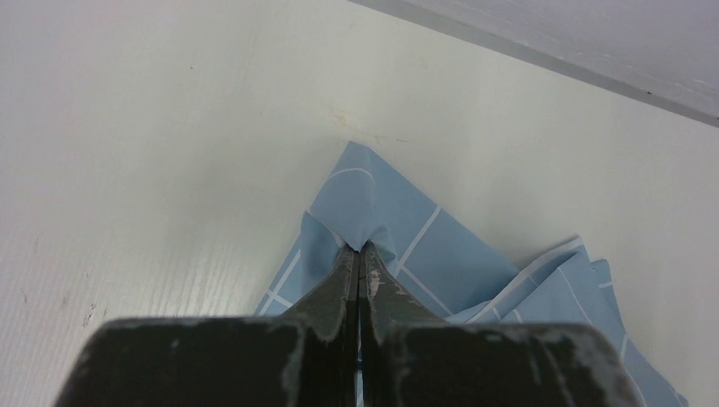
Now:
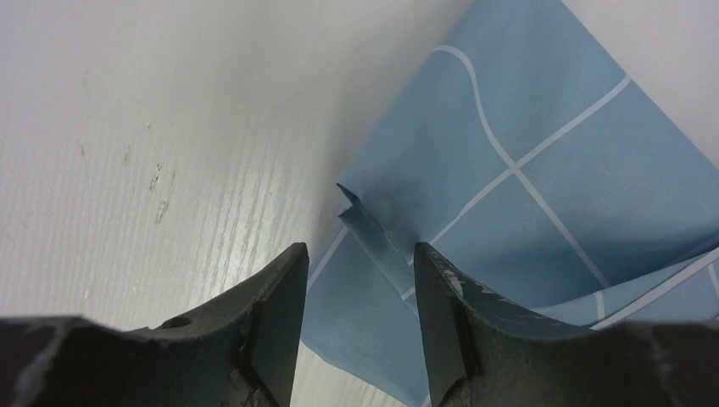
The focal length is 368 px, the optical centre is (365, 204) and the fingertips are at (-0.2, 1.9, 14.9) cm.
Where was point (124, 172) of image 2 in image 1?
[61, 314]
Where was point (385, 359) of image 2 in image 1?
out of view
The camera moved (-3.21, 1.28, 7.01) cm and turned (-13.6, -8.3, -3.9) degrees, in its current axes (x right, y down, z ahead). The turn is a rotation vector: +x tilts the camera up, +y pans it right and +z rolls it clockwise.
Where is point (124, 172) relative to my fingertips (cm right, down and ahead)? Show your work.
Match in image 1: (61, 314)
Lens distortion: small, but the shift is too small to rely on once the turn is undone
Depth ≈ 16.3 cm
Right of the camera = (x − centre x) × depth ÷ focal length = (124 − 365) × 16.3 ÷ 368 = -10.7 cm
Down from the camera = (y − centre y) × depth ÷ focal length = (172 − 204) × 16.3 ÷ 368 = -1.4 cm
From the fingertips = (right, down, depth) − fingertips = (-10.7, -1.4, 16.3) − (-0.2, 1.9, 14.9) = (-10.5, -3.3, 1.4) cm
Would the fingertips close on that exact spot? no
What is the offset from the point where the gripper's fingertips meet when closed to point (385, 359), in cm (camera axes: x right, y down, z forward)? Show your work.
Match in image 1: out of view, so can't triangulate
Depth ≈ 16.9 cm
Right of the camera = (x − centre x) × depth ÷ focal length = (385 − 365) × 16.9 ÷ 368 = 0.9 cm
Down from the camera = (y − centre y) × depth ÷ focal length = (359 − 204) × 16.9 ÷ 368 = 7.1 cm
From the fingertips = (right, down, depth) − fingertips = (0.9, 7.1, 16.9) − (-0.2, 1.9, 14.9) = (1.1, 5.2, 2.0) cm
Would the fingertips close on that exact spot? no
